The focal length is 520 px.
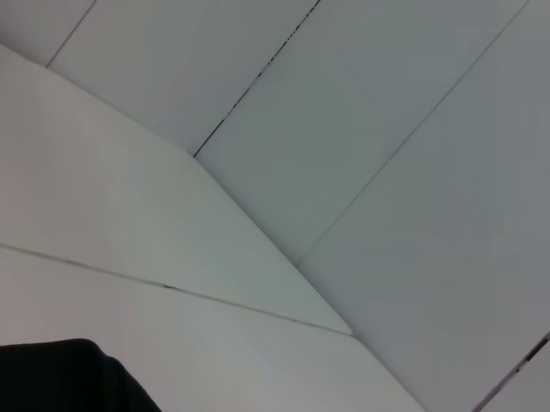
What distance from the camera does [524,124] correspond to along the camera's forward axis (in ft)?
2.820

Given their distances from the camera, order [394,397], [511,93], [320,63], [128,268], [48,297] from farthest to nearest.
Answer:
[320,63] > [511,93] > [394,397] > [128,268] > [48,297]

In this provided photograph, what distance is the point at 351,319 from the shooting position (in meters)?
0.917

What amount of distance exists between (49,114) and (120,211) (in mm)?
218

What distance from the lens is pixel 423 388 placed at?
817mm

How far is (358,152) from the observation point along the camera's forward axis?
1.018 m

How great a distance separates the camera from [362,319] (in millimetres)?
907

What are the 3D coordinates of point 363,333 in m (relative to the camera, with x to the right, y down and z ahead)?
(0.160, 0.212, 0.899)

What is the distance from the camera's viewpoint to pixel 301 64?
46.25 inches

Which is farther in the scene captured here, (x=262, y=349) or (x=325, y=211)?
(x=325, y=211)

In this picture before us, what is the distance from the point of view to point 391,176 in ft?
3.161

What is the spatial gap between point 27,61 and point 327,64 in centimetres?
58.8

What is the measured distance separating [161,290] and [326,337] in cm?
33.6

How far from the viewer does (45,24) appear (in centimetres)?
88.0

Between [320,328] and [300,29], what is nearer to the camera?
[320,328]

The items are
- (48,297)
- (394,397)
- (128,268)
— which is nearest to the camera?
(48,297)

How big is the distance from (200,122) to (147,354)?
88.3 cm

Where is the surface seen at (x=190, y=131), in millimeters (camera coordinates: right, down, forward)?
(-181, -179, 1201)

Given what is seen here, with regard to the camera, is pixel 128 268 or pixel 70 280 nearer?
pixel 70 280

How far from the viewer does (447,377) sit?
2.634 feet

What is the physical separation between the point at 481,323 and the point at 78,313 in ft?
2.099

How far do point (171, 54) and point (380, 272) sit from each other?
23.19 inches

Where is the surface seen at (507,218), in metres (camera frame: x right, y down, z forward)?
(0.372, 0.014, 0.827)
